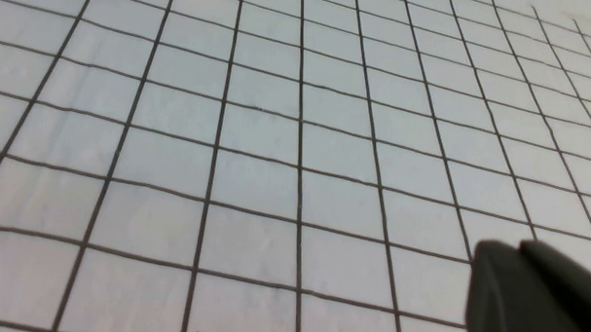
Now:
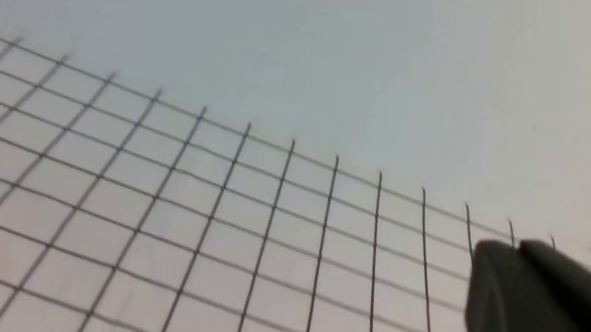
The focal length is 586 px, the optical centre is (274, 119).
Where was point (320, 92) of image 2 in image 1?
out of view
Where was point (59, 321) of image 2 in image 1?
[25, 63]
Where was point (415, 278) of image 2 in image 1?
[402, 36]
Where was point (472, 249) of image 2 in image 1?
[455, 14]
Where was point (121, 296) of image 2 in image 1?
[90, 43]
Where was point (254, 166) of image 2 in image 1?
out of view
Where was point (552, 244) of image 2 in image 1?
[532, 12]
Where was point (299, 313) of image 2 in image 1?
[289, 61]
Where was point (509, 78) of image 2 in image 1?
out of view
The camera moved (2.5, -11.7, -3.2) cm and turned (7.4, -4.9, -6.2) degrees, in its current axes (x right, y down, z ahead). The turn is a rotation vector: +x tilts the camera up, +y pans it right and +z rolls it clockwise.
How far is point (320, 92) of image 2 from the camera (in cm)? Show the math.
Match in image 1: out of view, so can't triangulate
Depth ~ 51.4 cm
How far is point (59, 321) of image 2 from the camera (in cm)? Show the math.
Match in image 1: (25, 63)
Lens distortion: small
With the camera's turn undone = (25, 63) rotated by (-7.4, 4.9, 6.2) degrees = (87, 116)
Disparity in y = 116 - 321 = -205 px
Pixels from centre = 116 - 119 = -3 px
Depth = (focal length * move down - pixels from centre * move ahead) / disparity = (586 * (-11.7) - (-3) * (-3.2)) / (-205) = (-6856.2 - 9.6) / (-205) = -6865.8 / (-205) = 33.5 cm
